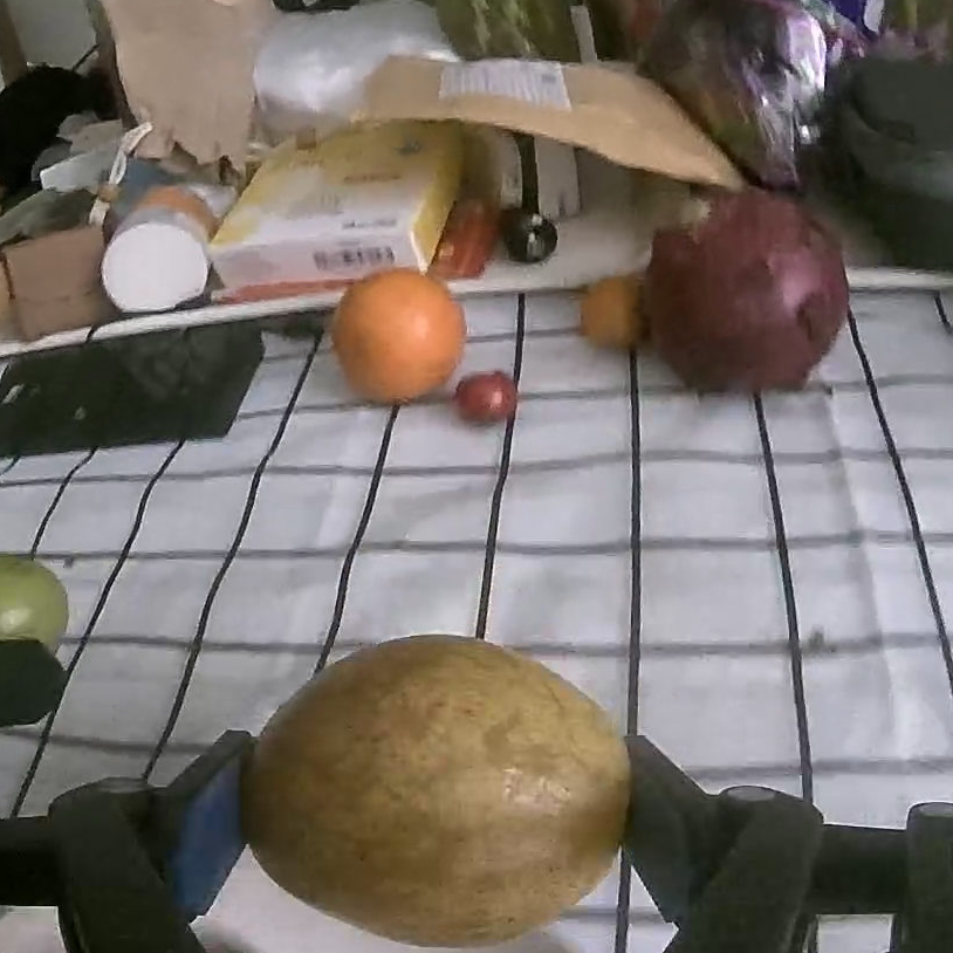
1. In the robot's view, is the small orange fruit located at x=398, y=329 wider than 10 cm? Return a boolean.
false
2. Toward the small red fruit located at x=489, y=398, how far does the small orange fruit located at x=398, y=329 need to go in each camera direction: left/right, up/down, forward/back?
3.4 cm right, 2.5 cm down, 0.3 cm forward
